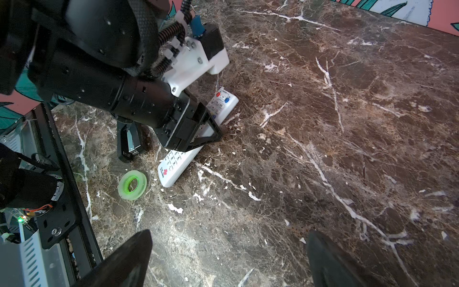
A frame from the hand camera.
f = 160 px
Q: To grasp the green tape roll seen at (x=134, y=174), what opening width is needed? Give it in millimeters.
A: 53 millimeters.
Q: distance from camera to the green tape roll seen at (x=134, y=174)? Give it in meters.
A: 0.305 meters.
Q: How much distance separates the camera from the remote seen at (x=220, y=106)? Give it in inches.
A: 10.5 inches.
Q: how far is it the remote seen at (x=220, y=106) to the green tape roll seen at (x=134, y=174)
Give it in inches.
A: 8.0 inches.
